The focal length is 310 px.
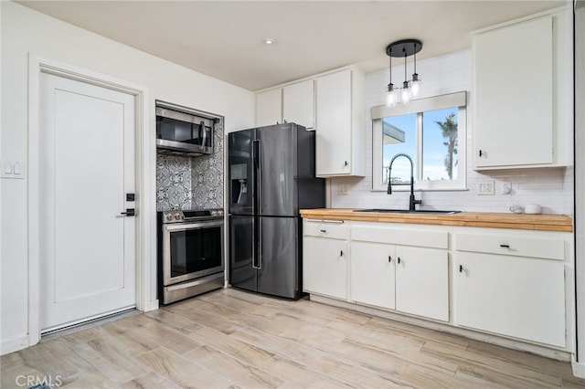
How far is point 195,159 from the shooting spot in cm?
402

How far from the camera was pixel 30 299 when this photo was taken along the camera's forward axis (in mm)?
2244

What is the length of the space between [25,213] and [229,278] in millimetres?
2087

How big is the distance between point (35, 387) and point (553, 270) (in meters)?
3.14

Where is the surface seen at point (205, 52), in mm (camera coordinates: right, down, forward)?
(-830, -1351, 2975)

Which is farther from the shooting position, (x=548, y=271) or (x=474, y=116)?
(x=474, y=116)

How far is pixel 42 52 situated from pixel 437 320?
11.9 feet

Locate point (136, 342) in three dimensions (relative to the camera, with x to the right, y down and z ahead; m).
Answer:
(-1.14, 1.08, 2.28)

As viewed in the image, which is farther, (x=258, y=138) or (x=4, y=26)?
(x=258, y=138)

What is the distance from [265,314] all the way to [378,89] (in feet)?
8.51

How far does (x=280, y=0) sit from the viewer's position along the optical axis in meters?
2.19

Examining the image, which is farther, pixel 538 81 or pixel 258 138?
pixel 258 138

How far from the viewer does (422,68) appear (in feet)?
10.3

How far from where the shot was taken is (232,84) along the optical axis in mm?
3848

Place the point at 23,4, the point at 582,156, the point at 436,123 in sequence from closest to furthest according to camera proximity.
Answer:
the point at 582,156 → the point at 23,4 → the point at 436,123

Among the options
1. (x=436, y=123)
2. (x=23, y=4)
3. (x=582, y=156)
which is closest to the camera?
(x=582, y=156)

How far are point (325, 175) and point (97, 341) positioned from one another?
2.50 m

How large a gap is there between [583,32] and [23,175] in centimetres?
375

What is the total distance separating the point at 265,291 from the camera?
3.37m

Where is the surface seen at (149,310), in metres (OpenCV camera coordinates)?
(-1.35, 1.09, 2.95)

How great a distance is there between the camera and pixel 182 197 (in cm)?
388

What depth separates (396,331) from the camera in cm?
248

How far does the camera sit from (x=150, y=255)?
118 inches
